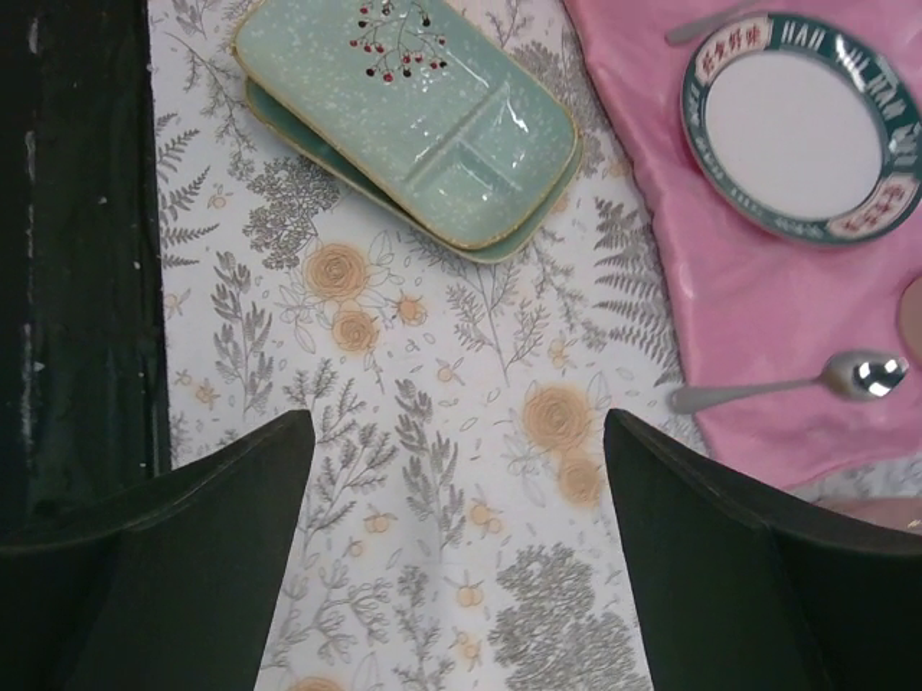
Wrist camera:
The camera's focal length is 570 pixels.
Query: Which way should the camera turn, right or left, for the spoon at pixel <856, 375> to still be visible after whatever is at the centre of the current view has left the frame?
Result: right
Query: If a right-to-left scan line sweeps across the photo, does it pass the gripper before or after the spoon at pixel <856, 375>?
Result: after
